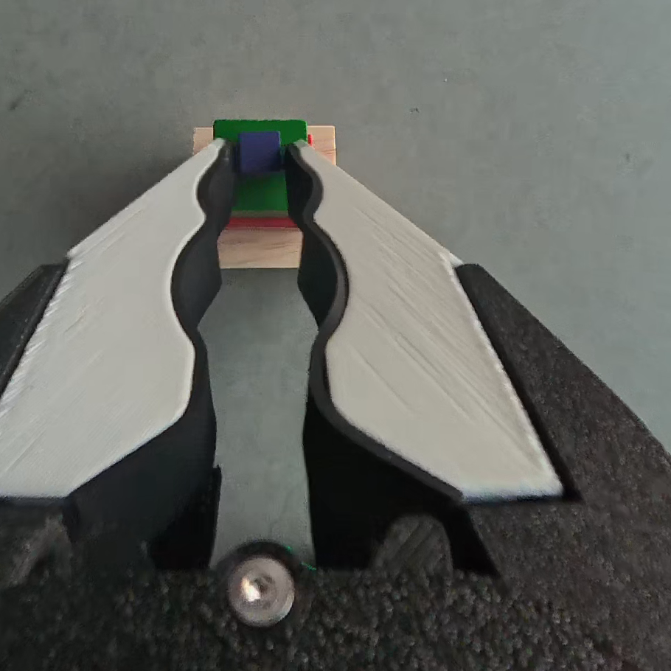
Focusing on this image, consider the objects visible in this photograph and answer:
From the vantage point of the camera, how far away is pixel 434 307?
0.09 meters

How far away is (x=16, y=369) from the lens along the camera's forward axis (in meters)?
0.07

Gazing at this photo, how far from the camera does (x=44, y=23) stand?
22.9 centimetres

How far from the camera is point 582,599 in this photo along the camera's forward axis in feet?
0.21

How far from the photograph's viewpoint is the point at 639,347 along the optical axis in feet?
0.90

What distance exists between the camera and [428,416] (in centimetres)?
7.7

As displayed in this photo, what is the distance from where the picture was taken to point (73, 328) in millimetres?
81
